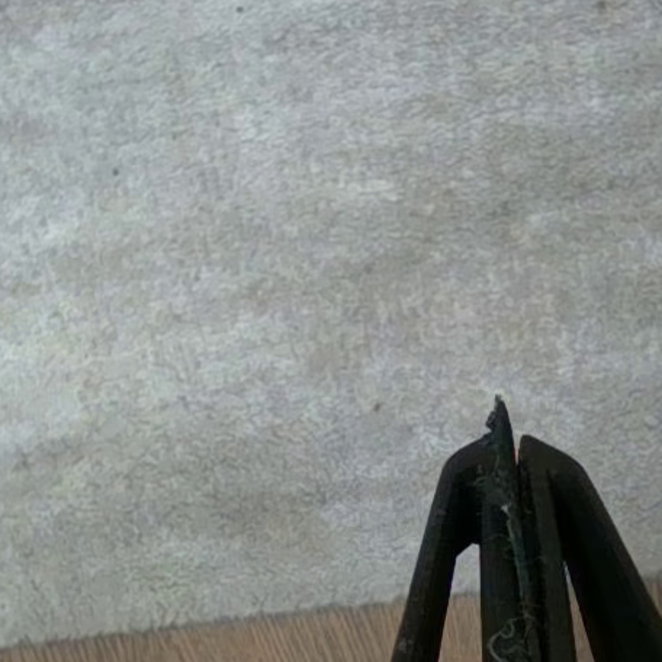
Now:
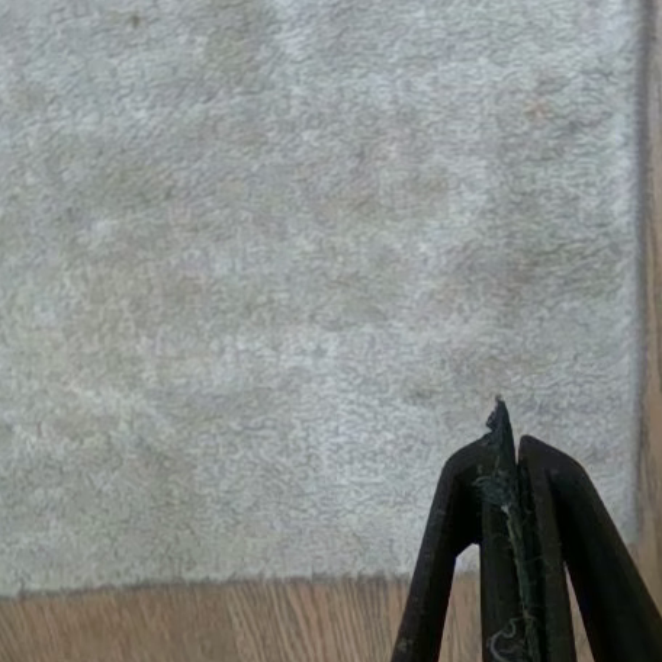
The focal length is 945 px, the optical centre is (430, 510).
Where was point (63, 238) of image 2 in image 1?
[494, 232]
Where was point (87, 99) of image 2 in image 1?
[541, 88]
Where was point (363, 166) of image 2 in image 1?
out of view
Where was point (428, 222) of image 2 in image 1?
out of view
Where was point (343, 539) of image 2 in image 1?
out of view
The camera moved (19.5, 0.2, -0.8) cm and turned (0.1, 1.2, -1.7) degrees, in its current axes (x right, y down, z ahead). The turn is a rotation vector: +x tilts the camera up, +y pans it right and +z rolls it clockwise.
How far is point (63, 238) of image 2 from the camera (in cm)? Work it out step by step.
Same point in image 1: (494, 232)
Lens distortion: small
With the camera's turn undone = (494, 232) rotated by (-0.1, -1.2, 1.7) degrees = (482, 236)
Parallax in x = 482 - 63 = 419 px
Pixels from centre = 482 - 430 = 52 px
Depth = (focal length * move right - pixels from centre * move ahead) / parallax = (945 * 19.5 - 52 * (-0.8)) / 419 = (18427.5 - (-41.6)) / 419 = 18469.1 / 419 = 44.1 cm
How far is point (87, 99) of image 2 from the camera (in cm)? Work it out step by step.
Same point in image 1: (541, 88)
Lens distortion: small
With the camera's turn undone = (541, 88) rotated by (-0.1, -1.2, 1.7) degrees = (533, 94)
Parallax in x = 533 - 87 = 446 px
Pixels from centre = 533 - 430 = 103 px
Depth = (focal length * move right - pixels from centre * move ahead) / parallax = (945 * 19.5 - 103 * (-0.8)) / 446 = (18427.5 - (-82.4)) / 446 = 18509.9 / 446 = 41.5 cm
